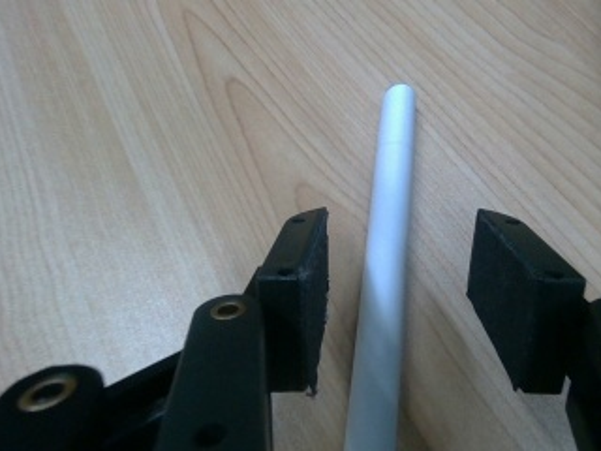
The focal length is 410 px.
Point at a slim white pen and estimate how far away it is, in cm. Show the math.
Position in the image: (385, 254)
Endpoints: (365, 266), (406, 271)
Size in the image = sqrt((406 - 365)^2 + (271 - 266)^2) = 41 px
Real size ≈ 1.2 cm
Depth = focal length * real size / size in the image = 410 * 1.2 / 41 = 12.0 cm
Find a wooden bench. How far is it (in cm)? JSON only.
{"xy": [104, 141], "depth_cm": 14.7}
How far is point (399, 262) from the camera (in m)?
0.120
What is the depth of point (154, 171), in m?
0.142
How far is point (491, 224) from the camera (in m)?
0.088
